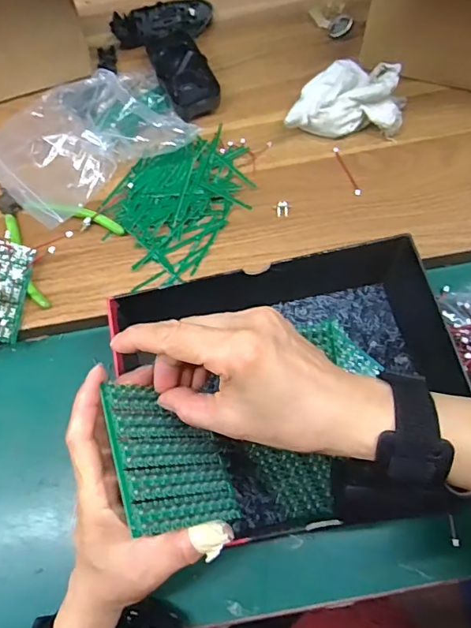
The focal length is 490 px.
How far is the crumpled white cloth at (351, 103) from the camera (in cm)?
47.1
